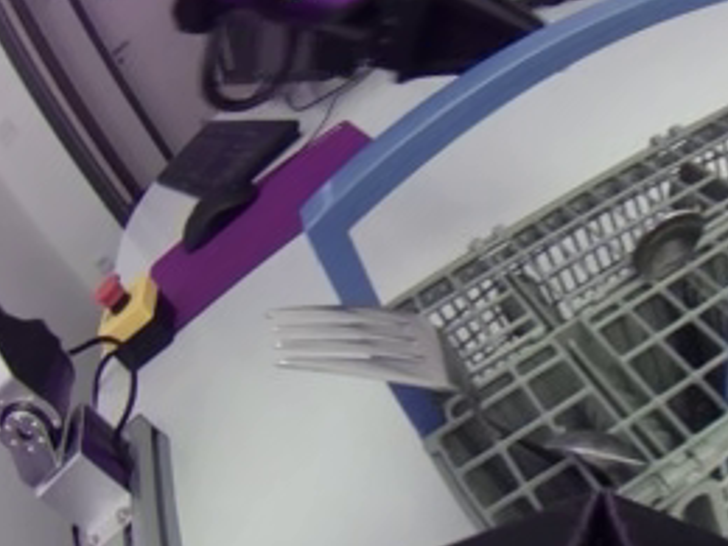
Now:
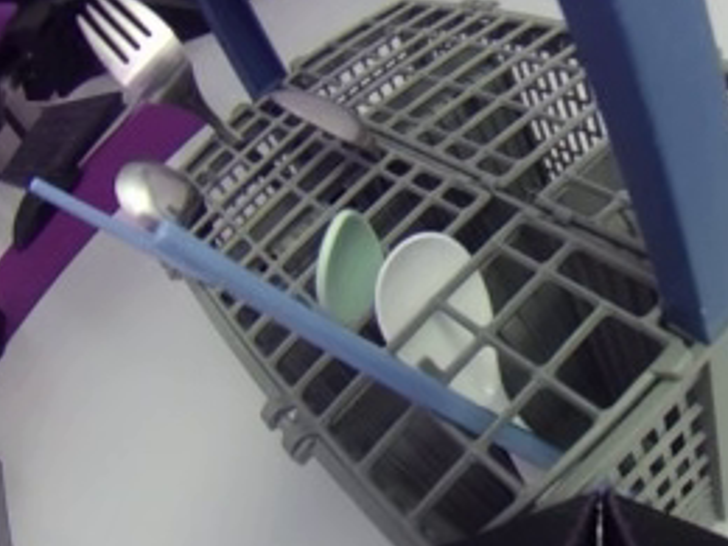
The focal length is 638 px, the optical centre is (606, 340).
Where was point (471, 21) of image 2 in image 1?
[710, 130]
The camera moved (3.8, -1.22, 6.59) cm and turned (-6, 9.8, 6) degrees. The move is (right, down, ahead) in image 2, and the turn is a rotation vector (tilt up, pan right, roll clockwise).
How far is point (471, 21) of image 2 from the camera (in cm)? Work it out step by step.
Same point in image 1: (710, 130)
Lens distortion: too large to triangulate
Depth: about 21.1 cm
